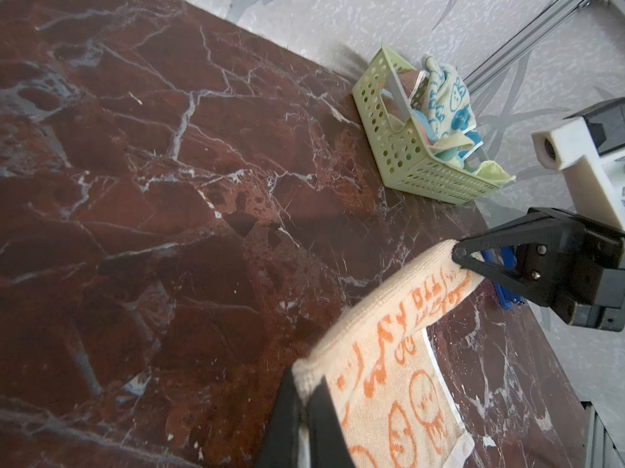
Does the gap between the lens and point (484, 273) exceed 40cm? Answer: no
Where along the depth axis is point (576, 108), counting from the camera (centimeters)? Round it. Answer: 57
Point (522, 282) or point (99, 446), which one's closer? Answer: point (99, 446)
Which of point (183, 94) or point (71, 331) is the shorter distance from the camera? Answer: point (71, 331)
